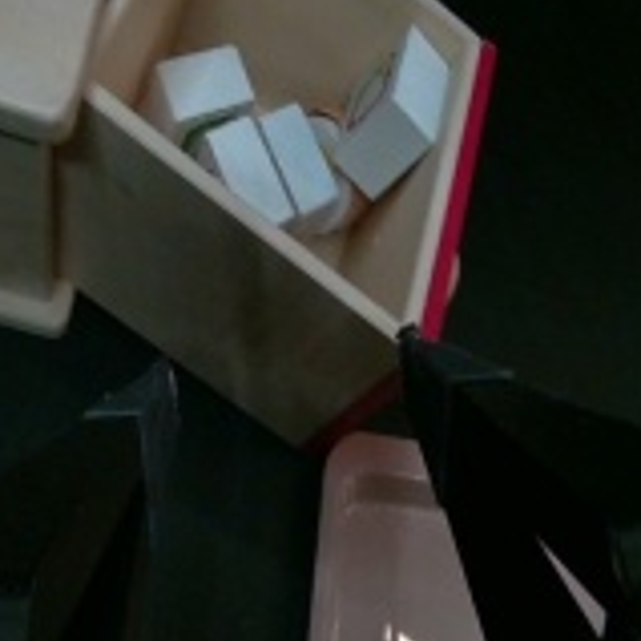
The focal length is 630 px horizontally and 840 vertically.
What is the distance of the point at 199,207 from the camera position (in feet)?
0.628

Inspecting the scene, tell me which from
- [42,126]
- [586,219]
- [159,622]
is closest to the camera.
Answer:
[42,126]

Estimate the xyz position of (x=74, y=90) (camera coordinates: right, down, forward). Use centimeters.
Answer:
(-6.8, -4.8, 16.8)

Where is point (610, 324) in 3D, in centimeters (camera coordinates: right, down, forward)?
(16.0, 0.1, 36.0)

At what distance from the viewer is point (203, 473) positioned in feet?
0.835

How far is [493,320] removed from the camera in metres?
0.333

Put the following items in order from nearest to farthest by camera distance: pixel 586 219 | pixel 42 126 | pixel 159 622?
1. pixel 42 126
2. pixel 159 622
3. pixel 586 219

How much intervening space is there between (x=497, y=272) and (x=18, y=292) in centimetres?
23.7

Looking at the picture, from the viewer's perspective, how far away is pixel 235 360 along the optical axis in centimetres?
24.3

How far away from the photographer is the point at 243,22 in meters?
0.292

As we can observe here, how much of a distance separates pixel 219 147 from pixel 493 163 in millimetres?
183

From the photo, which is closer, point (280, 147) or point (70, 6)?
point (70, 6)

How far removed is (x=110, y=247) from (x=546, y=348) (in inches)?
8.94

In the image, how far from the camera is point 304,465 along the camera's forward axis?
0.272 meters

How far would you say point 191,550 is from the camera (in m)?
0.244

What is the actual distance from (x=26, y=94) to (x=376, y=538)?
0.620 feet

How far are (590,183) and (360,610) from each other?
0.810 feet

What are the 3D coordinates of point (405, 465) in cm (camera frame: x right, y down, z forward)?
(3.6, 4.7, 27.9)

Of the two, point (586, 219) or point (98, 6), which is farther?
point (586, 219)

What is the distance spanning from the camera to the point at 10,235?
0.207m

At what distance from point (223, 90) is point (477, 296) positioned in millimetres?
156

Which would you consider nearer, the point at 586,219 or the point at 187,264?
the point at 187,264

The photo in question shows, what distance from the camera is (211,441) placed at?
0.260m
